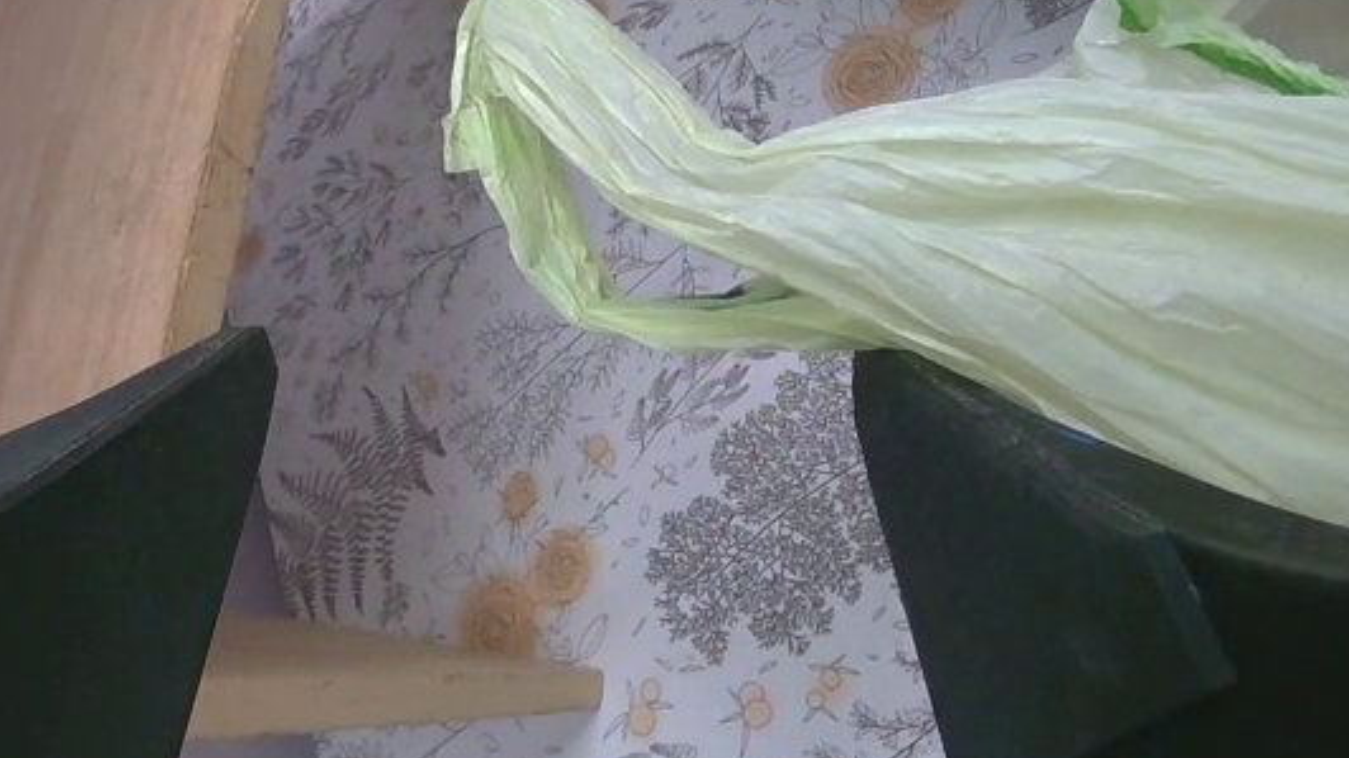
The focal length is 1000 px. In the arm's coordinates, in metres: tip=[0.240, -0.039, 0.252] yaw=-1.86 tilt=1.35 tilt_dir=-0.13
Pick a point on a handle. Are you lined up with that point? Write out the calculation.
Handle: at (538, 130)
Going straight down, the gripper lands at: (961, 537)
Gap right in the image ≈ 0.009 m (measured in the arm's xy plane; from this camera angle, the point appears left of the landing spot)
Gap up in the image ≈ 0.028 m
Image right, in the arm's axes = (cos(yaw), sin(yaw)) = (cos(-1.86), sin(-1.86)) = (-0.285, -0.958)
Image up, in the arm's axes = (-sin(yaw), cos(yaw)) = (0.958, -0.285)
Move = gap right × image right + gap up × image up = 0.009 × (-0.285, -0.958) + 0.028 × (0.958, -0.285) = (0.024, -0.017) m
Target = tip + move = (0.240, -0.039) + (0.024, -0.017) = (0.264, -0.056) m
Distance to move = √(0.024² + (-0.017)²) = 0.029 m
Lined up (within 0.02 m)? 0.029 ≥ 0.02, so no
